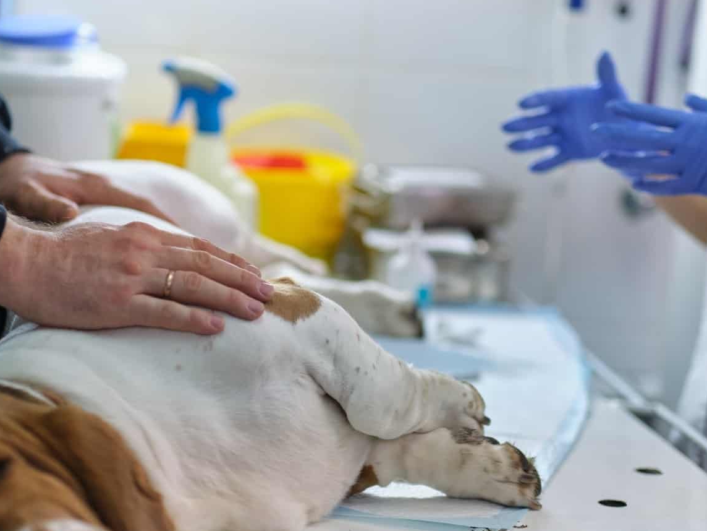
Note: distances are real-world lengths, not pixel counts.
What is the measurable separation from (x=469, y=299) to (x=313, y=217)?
41cm

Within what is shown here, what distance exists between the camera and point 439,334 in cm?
213

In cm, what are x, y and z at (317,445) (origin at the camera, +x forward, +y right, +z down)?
(118, -4, 19)

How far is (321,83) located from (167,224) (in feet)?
4.39

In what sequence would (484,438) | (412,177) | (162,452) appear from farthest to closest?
(412,177)
(484,438)
(162,452)

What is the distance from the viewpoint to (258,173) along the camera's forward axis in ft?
8.35

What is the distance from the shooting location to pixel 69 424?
3.16ft

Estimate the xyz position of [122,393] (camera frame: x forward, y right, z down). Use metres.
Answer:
(1.08, -0.23, 0.13)

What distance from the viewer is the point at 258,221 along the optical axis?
99.2 inches

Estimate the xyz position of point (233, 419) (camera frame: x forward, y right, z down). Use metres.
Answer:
(1.13, -0.12, 0.16)

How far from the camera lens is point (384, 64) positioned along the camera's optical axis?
289cm

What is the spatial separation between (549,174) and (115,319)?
2.02m

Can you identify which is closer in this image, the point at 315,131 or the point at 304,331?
the point at 304,331

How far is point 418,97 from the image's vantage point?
9.57 feet

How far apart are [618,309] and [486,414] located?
1619mm

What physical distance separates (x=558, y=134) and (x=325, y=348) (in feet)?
3.58

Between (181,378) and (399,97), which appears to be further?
(399,97)

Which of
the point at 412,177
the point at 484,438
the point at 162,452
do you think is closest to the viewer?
the point at 162,452

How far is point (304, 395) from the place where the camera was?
118cm

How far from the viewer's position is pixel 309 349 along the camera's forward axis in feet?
3.91

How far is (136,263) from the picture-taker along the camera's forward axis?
1170 millimetres

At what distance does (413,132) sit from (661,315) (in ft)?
2.86
